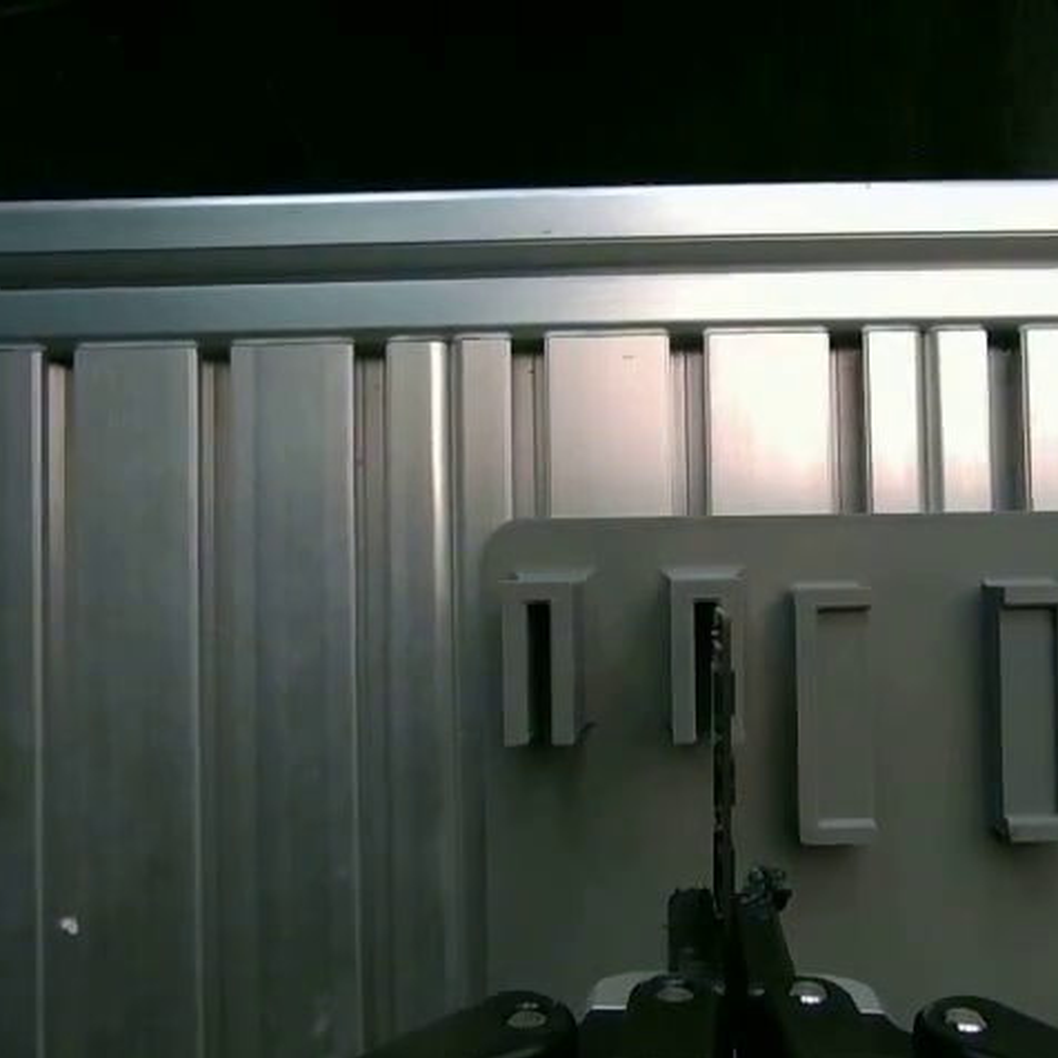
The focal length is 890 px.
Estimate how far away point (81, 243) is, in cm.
21.9
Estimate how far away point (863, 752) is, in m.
0.202
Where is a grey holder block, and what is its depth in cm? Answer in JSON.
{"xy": [1030, 612], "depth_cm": 20.1}
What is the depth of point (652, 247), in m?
0.217
